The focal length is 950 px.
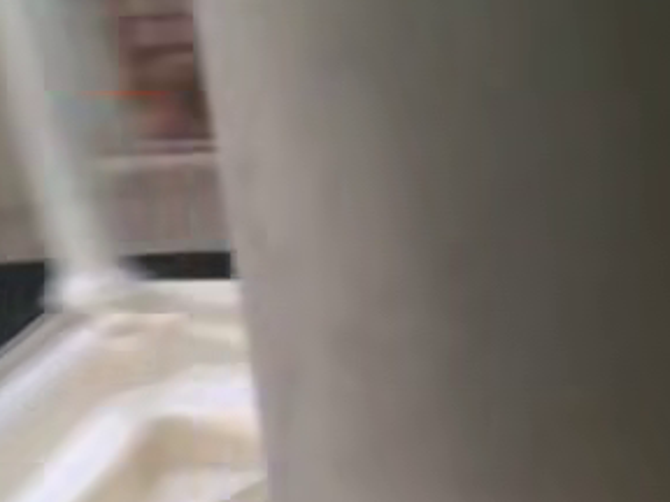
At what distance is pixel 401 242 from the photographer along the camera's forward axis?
0.046 meters

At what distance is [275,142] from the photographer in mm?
49

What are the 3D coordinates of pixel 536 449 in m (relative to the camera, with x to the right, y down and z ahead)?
(0.010, 0.010, 0.046)

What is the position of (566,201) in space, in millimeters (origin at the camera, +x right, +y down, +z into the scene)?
(10, -2, 42)

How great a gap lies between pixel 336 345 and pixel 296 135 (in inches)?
0.43

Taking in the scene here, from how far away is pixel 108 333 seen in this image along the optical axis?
1.648 ft

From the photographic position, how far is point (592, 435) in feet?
0.146

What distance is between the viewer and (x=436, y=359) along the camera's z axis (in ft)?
0.153

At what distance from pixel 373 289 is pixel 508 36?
14mm

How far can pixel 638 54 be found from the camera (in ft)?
0.128

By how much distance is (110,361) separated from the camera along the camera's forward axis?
1.597ft

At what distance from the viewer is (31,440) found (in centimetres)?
44.7

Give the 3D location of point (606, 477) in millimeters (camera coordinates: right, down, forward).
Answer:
(13, 11, 45)

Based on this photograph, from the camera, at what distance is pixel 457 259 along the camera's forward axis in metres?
0.045

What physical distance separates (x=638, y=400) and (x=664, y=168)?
0.011 m

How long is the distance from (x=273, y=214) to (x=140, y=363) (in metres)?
0.442
